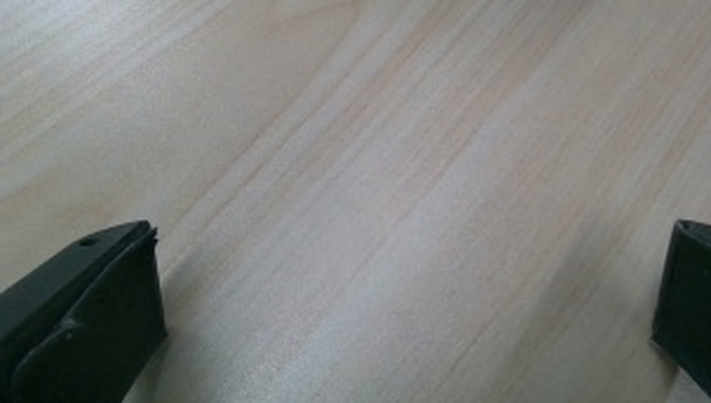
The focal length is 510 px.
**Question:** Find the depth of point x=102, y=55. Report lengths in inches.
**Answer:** 4.9 in

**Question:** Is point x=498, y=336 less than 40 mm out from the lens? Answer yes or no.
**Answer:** no

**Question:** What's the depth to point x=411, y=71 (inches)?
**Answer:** 4.9 in

